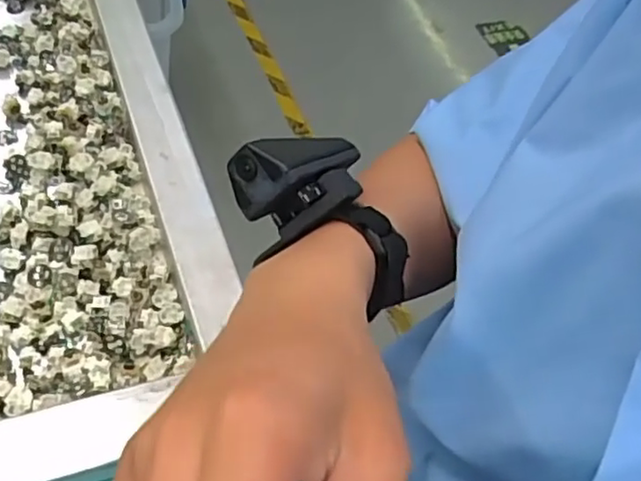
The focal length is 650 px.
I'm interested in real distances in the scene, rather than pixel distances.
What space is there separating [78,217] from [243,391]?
27.4 centimetres

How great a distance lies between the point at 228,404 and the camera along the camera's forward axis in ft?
0.560

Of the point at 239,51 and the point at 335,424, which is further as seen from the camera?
the point at 239,51

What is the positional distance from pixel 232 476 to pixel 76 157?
321 millimetres

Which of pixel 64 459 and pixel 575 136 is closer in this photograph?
pixel 575 136

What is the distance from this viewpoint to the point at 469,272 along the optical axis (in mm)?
294

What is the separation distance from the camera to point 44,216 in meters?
0.394

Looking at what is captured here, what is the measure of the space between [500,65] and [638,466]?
237 mm

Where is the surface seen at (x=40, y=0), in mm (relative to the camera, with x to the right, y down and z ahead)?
(-250, -214, 550)

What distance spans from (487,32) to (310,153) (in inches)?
70.12

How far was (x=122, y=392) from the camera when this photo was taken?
342mm

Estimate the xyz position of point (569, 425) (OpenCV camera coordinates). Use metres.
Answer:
(0.096, 0.072, 0.268)

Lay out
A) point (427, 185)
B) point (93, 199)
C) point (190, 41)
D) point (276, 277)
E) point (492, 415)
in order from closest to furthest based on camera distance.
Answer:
point (276, 277) < point (492, 415) < point (427, 185) < point (93, 199) < point (190, 41)

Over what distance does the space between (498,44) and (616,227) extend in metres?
1.815

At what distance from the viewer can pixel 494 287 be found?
0.284 meters

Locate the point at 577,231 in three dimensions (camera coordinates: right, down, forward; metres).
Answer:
(0.095, -0.004, 0.253)

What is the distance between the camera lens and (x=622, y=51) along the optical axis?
25.6cm

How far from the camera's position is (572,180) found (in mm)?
266

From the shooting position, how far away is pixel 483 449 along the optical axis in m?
0.308

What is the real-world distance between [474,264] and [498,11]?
256.3 centimetres

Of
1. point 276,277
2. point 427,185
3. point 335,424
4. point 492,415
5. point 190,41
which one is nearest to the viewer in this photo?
point 335,424

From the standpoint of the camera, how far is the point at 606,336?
0.252 metres

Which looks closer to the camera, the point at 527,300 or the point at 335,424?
the point at 335,424
